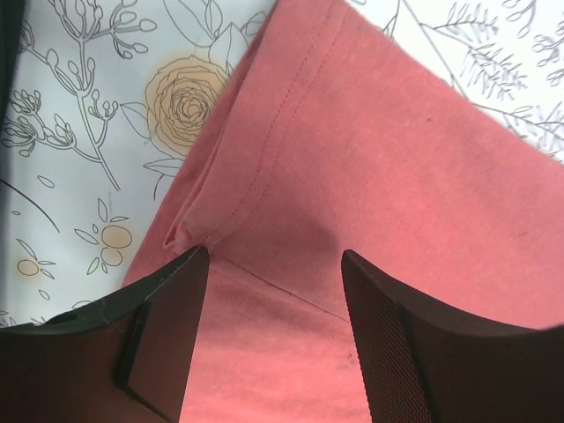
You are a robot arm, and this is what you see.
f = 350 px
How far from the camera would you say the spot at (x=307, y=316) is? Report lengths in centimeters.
16.9 cm.

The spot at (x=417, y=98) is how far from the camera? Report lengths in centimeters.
Approximately 14.1 cm.

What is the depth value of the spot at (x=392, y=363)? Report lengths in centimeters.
I'd estimate 8.3 cm.

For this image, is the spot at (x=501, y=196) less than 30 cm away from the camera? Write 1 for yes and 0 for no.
1

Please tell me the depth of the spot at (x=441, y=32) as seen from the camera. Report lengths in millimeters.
The depth is 135 mm.

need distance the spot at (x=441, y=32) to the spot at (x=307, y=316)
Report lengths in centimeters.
About 13.6 cm, straight-line.

